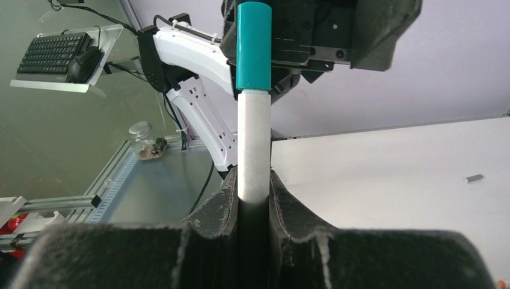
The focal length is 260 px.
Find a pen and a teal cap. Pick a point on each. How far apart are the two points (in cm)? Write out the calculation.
Pen: pixel (252, 145), depth ≈ 9.5 cm
Teal cap: pixel (252, 45), depth ≈ 8.8 cm
Difference in the image plane ≈ 3.4 cm
Depth difference = 9.5 - 8.8 = 0.7 cm
Straight-line distance = √(difference in the image plane² + depth difference²) = √(3.4² + 0.7²) = 3.5 cm
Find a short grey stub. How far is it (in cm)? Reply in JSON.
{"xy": [474, 178], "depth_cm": 56.8}
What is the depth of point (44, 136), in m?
1.442
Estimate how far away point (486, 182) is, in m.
0.559
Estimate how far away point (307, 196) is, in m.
0.629
